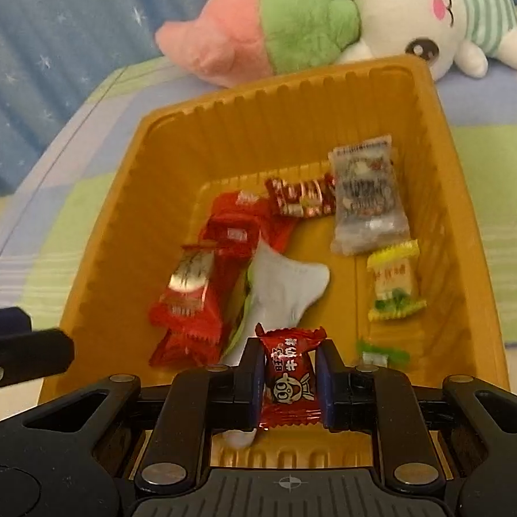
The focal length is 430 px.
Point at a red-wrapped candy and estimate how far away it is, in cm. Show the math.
Location: (288, 402)
Edge pixels: (290, 328), (290, 424)
Apparent size = 424 - 328 = 96 px
True size: about 3.0 cm
Depth = focal length * true size / apparent size = 430 * 3.0 / 96 = 13.4 cm
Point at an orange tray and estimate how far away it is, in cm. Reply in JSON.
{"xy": [225, 140], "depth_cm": 31.4}
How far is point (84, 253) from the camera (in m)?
0.239
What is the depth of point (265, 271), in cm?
23.6
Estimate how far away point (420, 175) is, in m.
0.234
